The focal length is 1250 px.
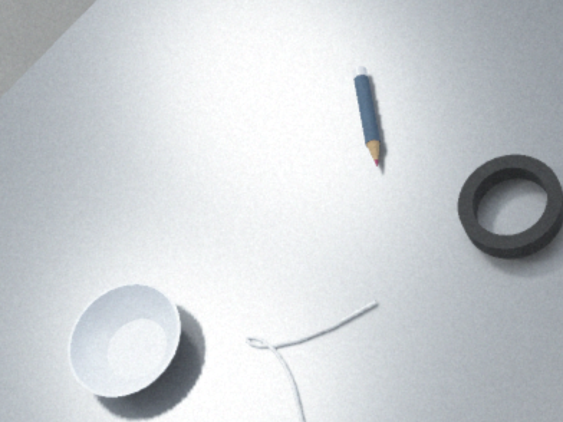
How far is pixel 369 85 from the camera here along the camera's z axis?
4.524 feet

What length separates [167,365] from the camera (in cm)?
127.5

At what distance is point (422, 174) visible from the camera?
1.312 m

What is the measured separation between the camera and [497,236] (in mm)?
1220

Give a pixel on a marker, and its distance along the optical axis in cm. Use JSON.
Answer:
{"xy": [366, 112], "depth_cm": 135.3}

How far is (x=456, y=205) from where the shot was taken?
1280 millimetres

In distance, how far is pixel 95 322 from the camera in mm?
1348
